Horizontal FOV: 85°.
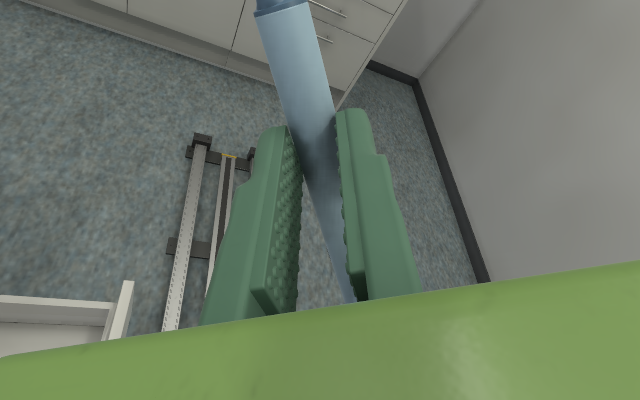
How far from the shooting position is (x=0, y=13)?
1.352 metres

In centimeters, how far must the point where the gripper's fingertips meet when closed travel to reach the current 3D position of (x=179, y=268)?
106.1

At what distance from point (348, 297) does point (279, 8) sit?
0.403 feet

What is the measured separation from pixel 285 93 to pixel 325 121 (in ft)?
0.054

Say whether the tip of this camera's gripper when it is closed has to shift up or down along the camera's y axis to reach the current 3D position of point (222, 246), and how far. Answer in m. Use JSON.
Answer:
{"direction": "down", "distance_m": 0.043}

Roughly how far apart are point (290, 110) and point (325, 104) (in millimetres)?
12

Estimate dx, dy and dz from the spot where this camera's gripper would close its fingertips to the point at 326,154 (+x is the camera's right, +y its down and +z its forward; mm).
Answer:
(3, 15, -17)

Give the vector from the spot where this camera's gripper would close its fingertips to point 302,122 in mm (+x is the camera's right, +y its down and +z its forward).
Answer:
(-5, 5, -24)

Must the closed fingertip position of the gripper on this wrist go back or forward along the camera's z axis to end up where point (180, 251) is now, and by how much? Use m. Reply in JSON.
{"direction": "forward", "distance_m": 0.967}

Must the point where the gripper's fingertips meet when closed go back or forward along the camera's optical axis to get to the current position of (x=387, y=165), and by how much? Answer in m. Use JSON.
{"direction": "back", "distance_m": 0.051}

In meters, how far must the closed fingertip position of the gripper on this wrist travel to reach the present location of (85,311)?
0.661

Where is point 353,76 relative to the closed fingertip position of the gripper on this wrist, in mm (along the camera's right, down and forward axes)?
(170, -591, 1616)

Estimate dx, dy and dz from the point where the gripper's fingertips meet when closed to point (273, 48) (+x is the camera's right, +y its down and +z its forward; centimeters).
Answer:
(-1.4, -1.6, -3.5)

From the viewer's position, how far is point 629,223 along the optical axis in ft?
3.913

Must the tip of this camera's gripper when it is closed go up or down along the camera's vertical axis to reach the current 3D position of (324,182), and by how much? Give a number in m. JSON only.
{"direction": "down", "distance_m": 0.025}

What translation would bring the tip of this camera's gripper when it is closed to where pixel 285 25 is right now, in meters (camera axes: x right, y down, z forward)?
(-0.009, -0.020, -0.039)

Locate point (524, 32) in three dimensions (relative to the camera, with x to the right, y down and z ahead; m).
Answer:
(1.019, -0.835, 1.738)

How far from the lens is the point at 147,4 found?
141.1cm

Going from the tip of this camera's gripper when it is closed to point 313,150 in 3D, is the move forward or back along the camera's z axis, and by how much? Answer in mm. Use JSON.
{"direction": "back", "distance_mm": 18}

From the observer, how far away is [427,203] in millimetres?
1867
